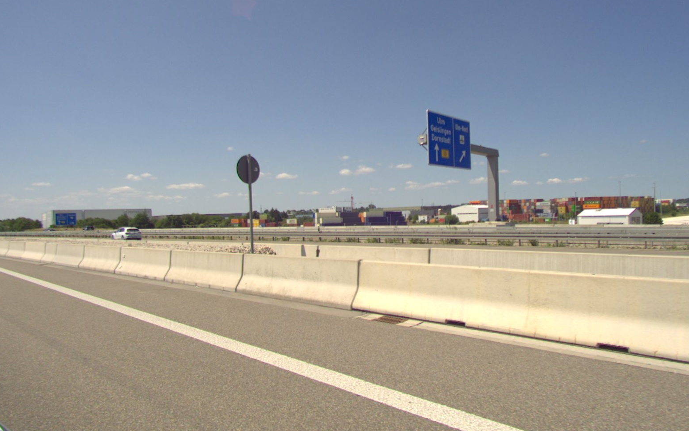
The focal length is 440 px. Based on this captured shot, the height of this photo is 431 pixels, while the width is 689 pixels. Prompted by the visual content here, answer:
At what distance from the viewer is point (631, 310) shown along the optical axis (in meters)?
4.87

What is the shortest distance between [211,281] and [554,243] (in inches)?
813

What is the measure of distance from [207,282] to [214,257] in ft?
1.92

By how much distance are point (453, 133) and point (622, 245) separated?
15.7 m

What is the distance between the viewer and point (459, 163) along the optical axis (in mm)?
35123

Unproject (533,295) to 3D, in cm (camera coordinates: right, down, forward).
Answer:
(244, 100, 563)

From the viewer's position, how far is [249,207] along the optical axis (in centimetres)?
1180

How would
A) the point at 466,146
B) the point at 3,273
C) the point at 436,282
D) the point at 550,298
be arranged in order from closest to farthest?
the point at 550,298
the point at 436,282
the point at 3,273
the point at 466,146

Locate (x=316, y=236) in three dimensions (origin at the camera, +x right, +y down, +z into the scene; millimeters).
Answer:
(-2198, 1631, 35126)

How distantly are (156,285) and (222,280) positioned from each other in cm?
259

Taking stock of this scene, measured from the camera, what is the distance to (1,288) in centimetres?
1166

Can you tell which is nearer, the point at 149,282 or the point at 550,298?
the point at 550,298

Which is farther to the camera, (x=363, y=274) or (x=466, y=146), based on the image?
(x=466, y=146)

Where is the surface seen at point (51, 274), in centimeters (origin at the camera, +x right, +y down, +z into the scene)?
(-993, 193, 1532)

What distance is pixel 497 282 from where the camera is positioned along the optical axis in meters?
5.98

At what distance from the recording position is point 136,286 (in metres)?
11.6

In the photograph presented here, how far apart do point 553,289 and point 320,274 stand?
4209mm

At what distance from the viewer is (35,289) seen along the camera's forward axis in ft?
37.6

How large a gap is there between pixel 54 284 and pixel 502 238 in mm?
20867

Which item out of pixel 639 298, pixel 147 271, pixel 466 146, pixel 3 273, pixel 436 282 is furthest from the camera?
pixel 466 146

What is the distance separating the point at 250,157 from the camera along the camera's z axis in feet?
39.2

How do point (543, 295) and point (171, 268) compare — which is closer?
point (543, 295)

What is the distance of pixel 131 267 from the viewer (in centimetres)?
1401
